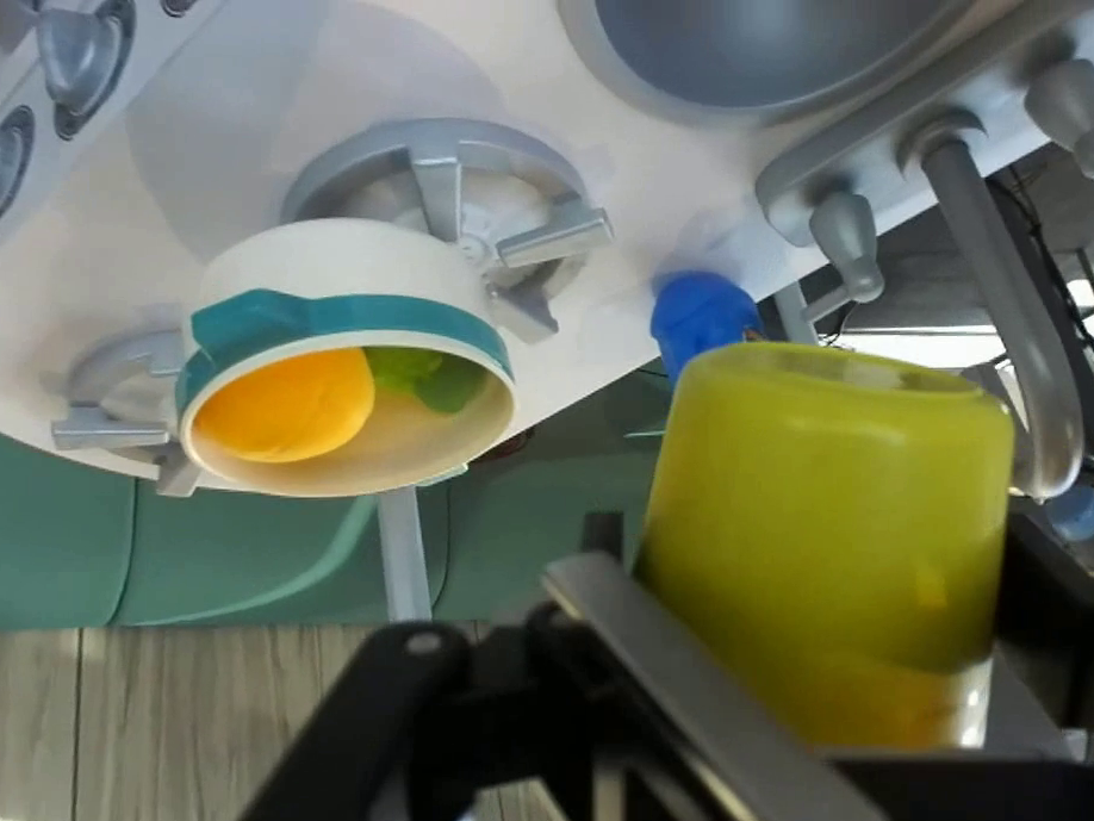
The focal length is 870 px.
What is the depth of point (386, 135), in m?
0.313
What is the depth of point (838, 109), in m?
0.359
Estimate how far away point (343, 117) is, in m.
0.308
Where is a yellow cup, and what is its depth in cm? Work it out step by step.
Location: (835, 462)
Opposite edges: (645, 528), (1000, 564)
Size in the image = sqrt((1000 - 645)^2 + (564 - 528)^2) = 357 px
Physical size ≈ 5.3 cm
Distance = focal length * physical size / size in the image = 870 * 5.3 / 357 = 12.9 cm
